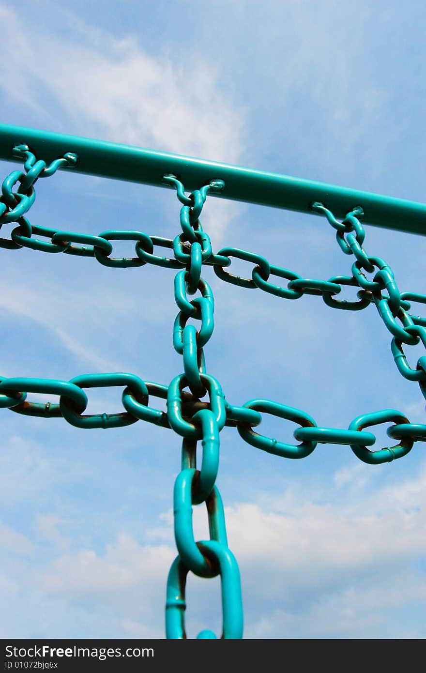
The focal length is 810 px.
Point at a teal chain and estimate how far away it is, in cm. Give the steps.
Pixel: (198, 432)
Edge pixels: (172, 176), (205, 637)
Size in pixels = √((205 − 172)² + (637 − 176)²) = 462 px
Actual size ≈ 45.0 cm
Distance from the camera = focal length × actual size / size in pixels = 810 × 45.0 / 462 = 78.9 cm
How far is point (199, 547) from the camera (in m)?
0.73
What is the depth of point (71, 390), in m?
0.87
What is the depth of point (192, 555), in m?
0.71
